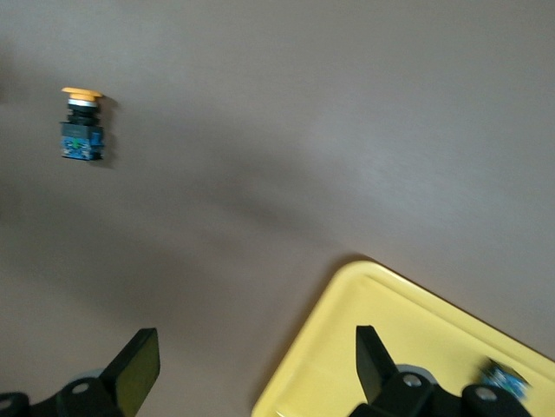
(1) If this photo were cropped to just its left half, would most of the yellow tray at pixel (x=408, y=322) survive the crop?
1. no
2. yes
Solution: 1
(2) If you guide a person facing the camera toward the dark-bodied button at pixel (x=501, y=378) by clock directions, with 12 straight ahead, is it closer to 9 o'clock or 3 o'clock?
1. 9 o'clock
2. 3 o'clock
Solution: 1
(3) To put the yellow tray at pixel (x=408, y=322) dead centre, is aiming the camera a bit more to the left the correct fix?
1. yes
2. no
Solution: 2
